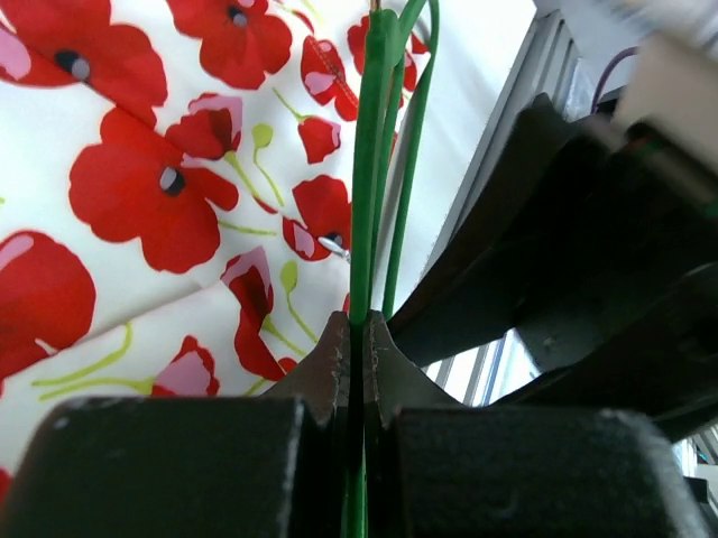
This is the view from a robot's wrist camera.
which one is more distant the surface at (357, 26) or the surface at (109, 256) the surface at (357, 26)
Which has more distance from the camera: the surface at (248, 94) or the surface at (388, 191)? the surface at (388, 191)
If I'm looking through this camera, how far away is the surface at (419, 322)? approx. 0.149 m
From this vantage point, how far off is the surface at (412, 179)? approx. 0.273 m
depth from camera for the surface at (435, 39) approx. 0.322 m
